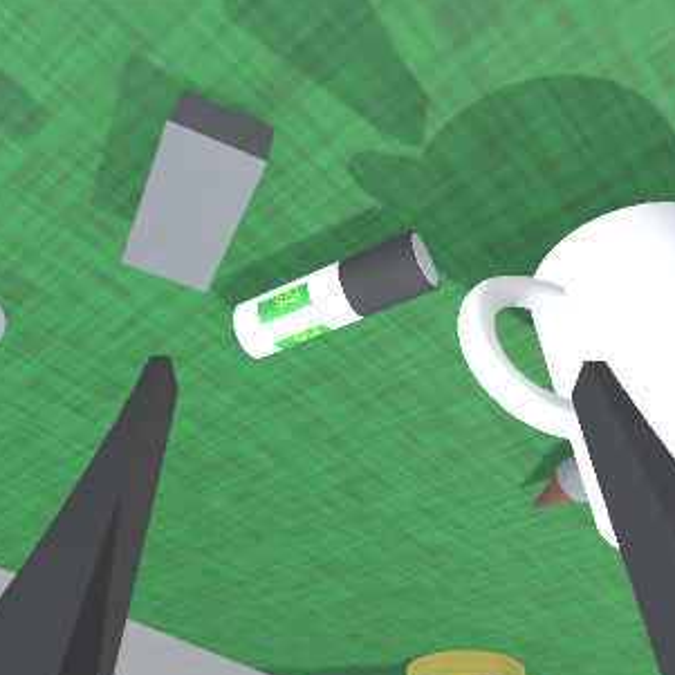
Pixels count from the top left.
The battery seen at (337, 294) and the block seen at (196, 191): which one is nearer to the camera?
block
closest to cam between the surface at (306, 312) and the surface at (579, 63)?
surface at (579, 63)
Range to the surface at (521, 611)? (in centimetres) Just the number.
42.4
